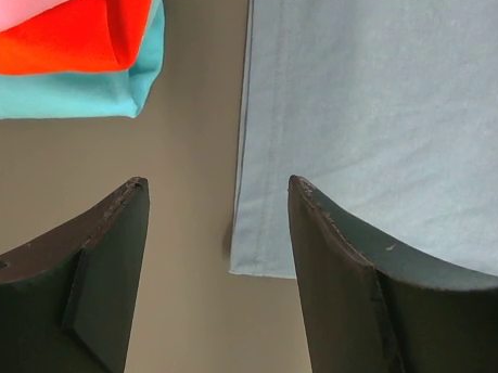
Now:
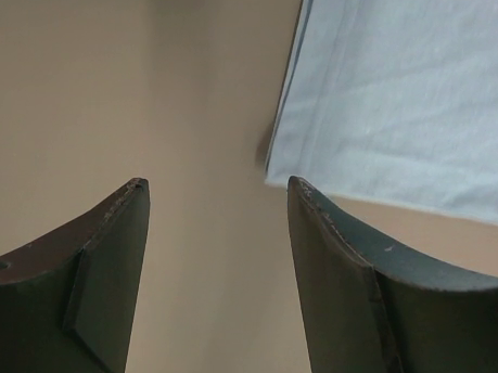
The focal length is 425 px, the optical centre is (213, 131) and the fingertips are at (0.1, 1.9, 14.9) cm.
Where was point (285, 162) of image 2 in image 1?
[244, 253]
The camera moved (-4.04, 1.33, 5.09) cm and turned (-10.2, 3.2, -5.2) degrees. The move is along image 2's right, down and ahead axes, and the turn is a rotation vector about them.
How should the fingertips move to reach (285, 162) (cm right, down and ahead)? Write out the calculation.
Same point in image 1: (244, 253)
Lens distortion: small
With the camera's turn undone = (244, 253) rotated by (10.2, -3.2, 5.2) degrees = (212, 175)
Disparity in x = 212 - 285 = -73 px
Pixels from centre = 212 - 213 = -1 px
Depth = (focal length * move right - pixels from centre * move ahead) / disparity = (425 * (-4.04) - (-1) * 5.09) / (-73) = (-1717 - (-5.09)) / (-73) = -1711.91 / (-73) = 23.5 cm
Right of the camera = (x - centre x) * depth / focal length = (285 - 213) * 23.5 / 425 = 4.0 cm
Down from the camera = (y - centre y) * depth / focal length = (162 - 131) * 23.5 / 425 = 1.7 cm
Offset = (right, down, depth) - fingertips = (4.0, 1.7, 23.5) - (0.1, 1.9, 14.9) = (3.9, -0.2, 8.6) cm
Between the fingers? no
